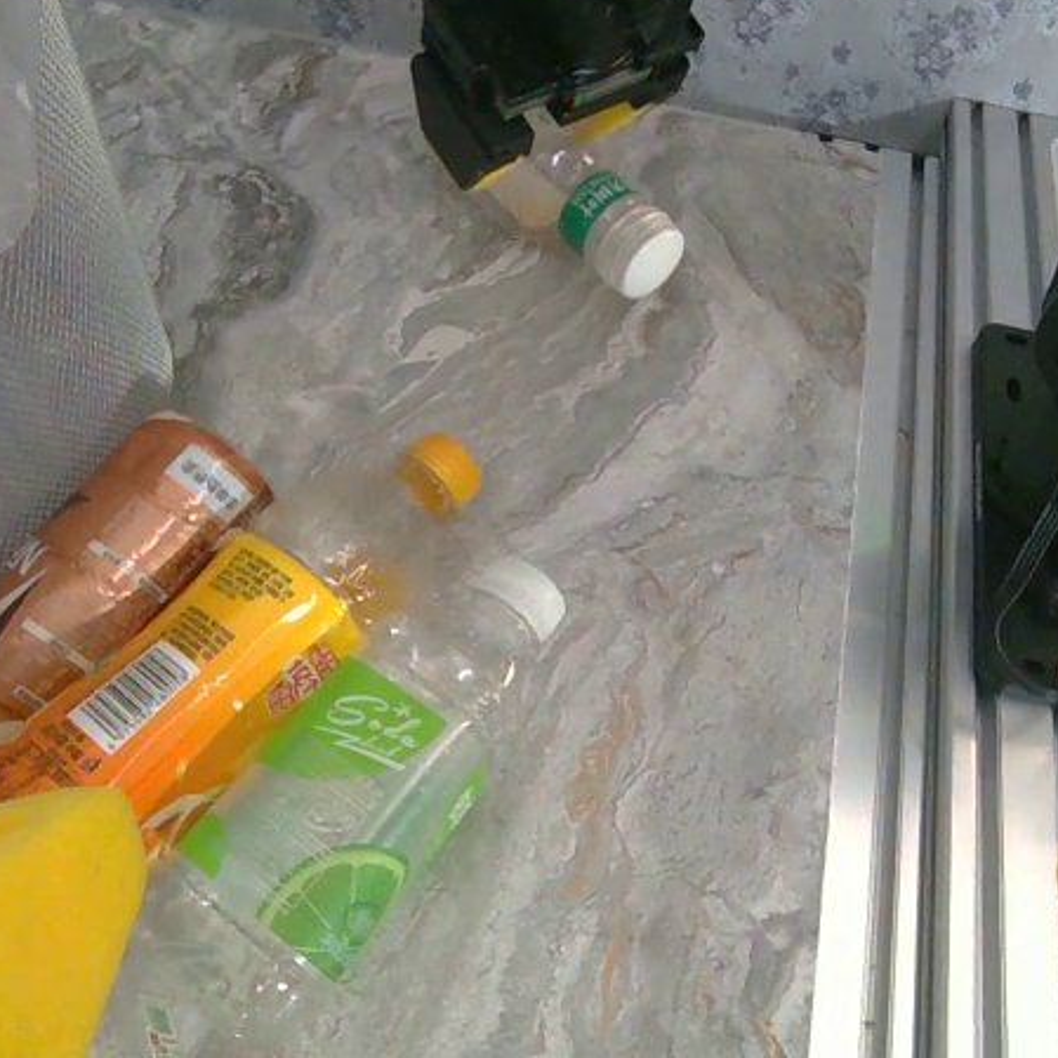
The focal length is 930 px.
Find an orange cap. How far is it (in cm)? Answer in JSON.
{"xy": [441, 470], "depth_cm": 34.1}
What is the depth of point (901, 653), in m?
0.368
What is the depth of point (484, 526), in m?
0.383
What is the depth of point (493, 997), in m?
0.284
